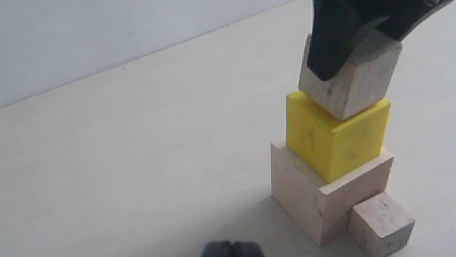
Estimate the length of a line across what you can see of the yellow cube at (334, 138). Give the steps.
Physical size ≈ 7.9 cm
Endpoints: (287, 134), (381, 142)
Size in pixels = √((381 − 287)² + (142 − 134)²) = 94 px
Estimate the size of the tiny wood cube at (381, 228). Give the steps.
Physical size ≈ 5.6 cm
Endpoints: (359, 203), (400, 248)
Size in pixels = √((400 − 359)² + (248 − 203)²) = 61 px
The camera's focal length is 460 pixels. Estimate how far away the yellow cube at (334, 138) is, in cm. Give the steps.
Distance from the camera = focal length × physical size ÷ size in pixels = 460 × 7.9 ÷ 94 = 38.7 cm
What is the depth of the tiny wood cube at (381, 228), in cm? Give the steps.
Distance from the camera = focal length × physical size ÷ size in pixels = 460 × 5.6 ÷ 61 = 42.2 cm
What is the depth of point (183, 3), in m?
0.671
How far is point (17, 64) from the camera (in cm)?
60.4
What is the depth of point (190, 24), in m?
0.700
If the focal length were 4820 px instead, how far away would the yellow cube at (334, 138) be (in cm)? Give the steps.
Distance from the camera = focal length × physical size ÷ size in pixels = 4820 × 7.9 ÷ 94 = 405.1 cm
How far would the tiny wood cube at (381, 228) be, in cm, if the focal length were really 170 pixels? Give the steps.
Distance from the camera = focal length × physical size ÷ size in pixels = 170 × 5.6 ÷ 61 = 15.6 cm
